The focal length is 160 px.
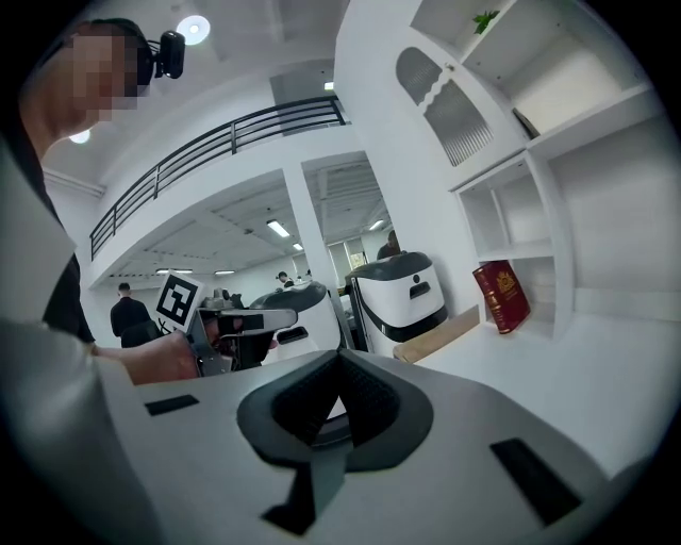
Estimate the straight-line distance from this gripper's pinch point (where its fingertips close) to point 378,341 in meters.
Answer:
1.026

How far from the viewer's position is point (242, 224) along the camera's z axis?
292.4cm

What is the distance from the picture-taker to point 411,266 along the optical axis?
36.80 inches

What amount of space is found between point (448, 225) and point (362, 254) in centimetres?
439.2

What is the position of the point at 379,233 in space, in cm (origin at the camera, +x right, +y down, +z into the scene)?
(132.9, -123.9, 534.4)

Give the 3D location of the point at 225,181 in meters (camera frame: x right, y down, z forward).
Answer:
(-1.329, -1.019, 1.485)

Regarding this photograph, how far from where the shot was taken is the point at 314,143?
1.579 m

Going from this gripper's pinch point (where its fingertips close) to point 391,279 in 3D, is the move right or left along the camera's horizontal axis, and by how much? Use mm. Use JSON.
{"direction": "right", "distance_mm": 303}

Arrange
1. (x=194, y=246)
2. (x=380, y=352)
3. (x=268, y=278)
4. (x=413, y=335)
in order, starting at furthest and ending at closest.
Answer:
(x=268, y=278)
(x=194, y=246)
(x=380, y=352)
(x=413, y=335)

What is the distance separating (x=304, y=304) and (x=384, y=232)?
506.2cm

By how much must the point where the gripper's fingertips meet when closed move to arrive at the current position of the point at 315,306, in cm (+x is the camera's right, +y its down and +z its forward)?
(-12.9, 14.4, 75.2)

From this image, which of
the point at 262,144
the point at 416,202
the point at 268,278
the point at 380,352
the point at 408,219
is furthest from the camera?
the point at 268,278

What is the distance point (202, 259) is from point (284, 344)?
476.1 centimetres

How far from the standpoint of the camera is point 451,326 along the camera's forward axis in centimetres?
68.2

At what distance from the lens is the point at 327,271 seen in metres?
1.582

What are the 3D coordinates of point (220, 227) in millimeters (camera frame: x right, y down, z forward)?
(-2105, -751, 2408)

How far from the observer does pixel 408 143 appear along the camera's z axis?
37.05 inches

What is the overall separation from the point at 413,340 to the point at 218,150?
10.029 ft

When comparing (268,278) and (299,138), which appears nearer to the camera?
(299,138)

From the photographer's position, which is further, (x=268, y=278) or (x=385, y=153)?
(x=268, y=278)

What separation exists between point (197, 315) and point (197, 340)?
0.029 meters

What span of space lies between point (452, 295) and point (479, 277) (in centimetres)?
72.8

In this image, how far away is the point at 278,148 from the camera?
1533 millimetres

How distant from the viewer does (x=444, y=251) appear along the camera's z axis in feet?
3.308

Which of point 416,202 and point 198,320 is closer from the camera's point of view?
point 198,320

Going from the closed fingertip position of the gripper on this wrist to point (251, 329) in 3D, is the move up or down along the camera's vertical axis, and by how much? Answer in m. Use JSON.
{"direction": "down", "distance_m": 0.023}

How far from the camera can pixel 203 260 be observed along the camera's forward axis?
12.703ft
